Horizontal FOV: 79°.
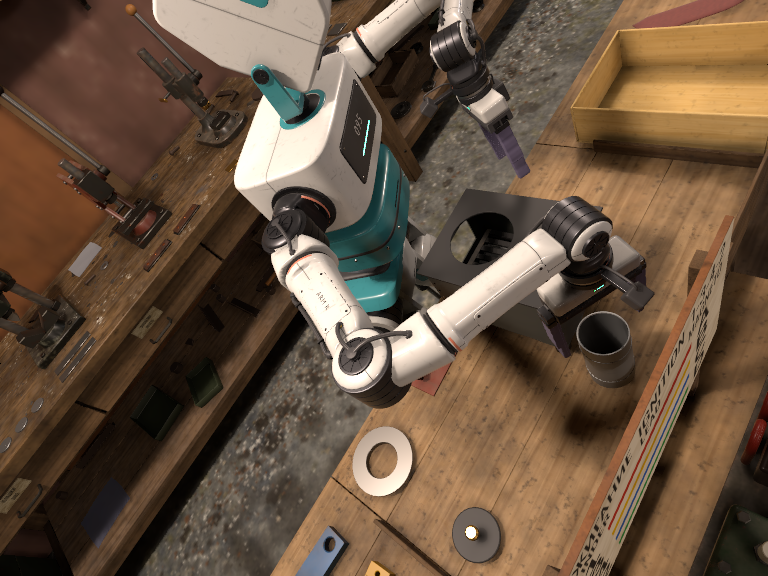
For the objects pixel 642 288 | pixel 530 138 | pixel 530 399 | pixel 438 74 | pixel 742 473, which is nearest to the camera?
pixel 642 288

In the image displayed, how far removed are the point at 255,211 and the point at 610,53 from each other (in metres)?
1.341

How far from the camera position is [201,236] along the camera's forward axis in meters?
1.742

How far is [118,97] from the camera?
2.047 m

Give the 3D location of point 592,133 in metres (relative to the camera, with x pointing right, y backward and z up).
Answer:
(0.503, -1.133, 0.373)

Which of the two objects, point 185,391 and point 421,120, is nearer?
point 185,391

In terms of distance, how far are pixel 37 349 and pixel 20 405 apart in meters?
0.205

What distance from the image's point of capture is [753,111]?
100.1cm

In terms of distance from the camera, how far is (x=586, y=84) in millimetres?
1122

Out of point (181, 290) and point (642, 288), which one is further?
point (181, 290)

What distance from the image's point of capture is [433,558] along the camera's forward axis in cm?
84.5

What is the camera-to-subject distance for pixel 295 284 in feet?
2.341

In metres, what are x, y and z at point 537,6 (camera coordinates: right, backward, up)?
(0.950, -2.907, 1.742)

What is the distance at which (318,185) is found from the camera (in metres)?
0.801

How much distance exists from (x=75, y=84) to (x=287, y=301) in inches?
48.91

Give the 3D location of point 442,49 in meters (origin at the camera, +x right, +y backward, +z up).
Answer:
(0.094, -0.753, 0.382)

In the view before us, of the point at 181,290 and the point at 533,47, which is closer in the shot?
the point at 181,290

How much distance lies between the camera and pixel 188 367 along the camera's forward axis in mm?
2293

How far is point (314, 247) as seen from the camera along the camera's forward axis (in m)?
0.734

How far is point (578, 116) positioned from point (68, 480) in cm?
266.0

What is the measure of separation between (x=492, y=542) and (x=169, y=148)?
2140 mm

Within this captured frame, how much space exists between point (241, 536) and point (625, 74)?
6.984 ft

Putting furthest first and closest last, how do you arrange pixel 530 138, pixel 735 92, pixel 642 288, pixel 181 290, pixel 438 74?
pixel 438 74, pixel 530 138, pixel 181 290, pixel 735 92, pixel 642 288
